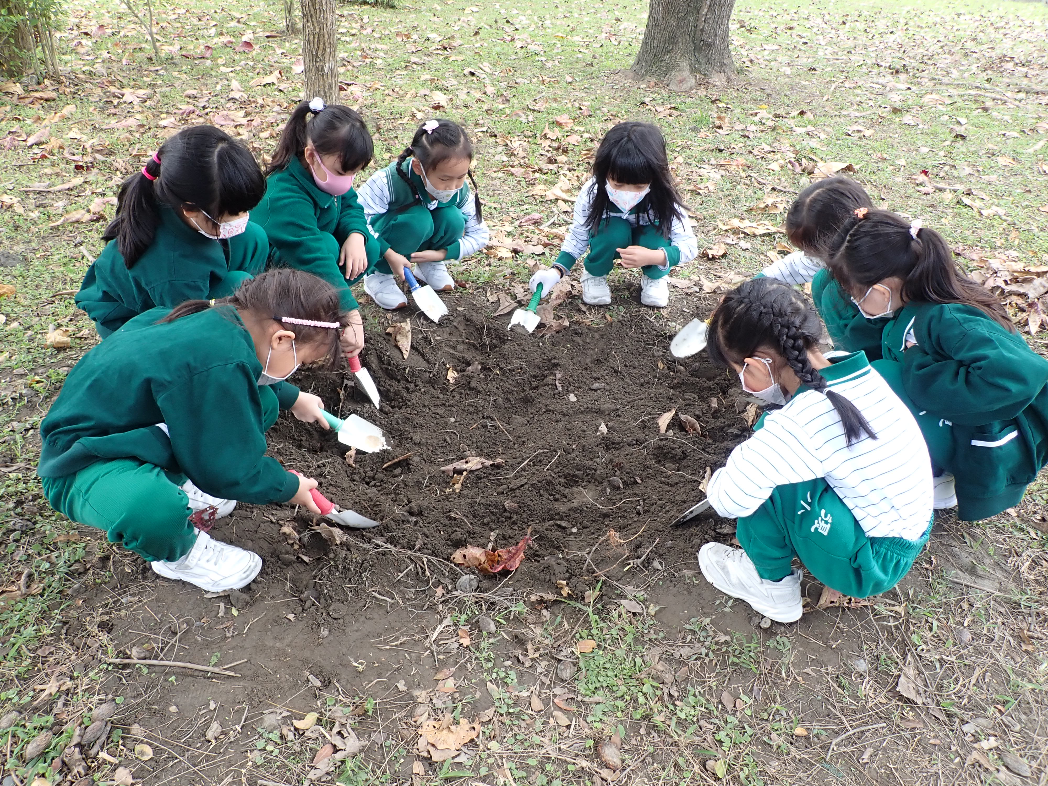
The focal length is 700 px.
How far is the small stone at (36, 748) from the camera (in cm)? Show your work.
Edges: (52, 731), (23, 760)
Physical span ~ 10.9 cm
Apparent span = sqrt((52 - 23)**2 + (760 - 731)**2) = 41 px
Distance = focal length * physical span / apparent span = 700 * 10.9 / 41 = 186.1 cm
